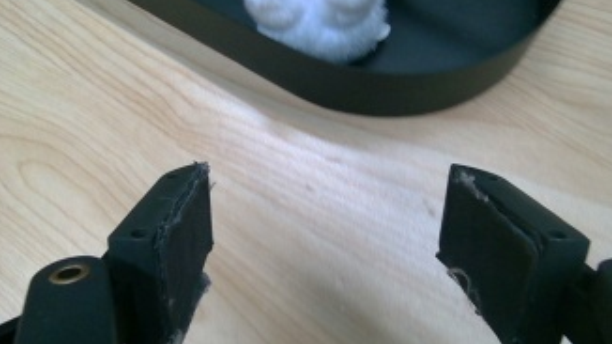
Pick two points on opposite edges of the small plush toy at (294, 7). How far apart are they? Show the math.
Actual size ≈ 5.1 cm
Edge pixels: (246, 7), (383, 7)
Size in the image = 383 − 246 = 137 px
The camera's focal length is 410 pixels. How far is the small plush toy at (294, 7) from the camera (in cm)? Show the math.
Distance from the camera = focal length × actual size / size in the image = 410 × 5.1 / 137 = 15.3 cm
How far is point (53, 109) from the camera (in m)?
0.182
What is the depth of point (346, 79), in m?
0.155
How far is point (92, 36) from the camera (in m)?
0.199
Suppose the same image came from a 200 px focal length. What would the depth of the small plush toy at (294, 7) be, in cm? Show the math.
Distance from the camera = focal length × actual size / size in the image = 200 × 5.1 / 137 = 7.4 cm
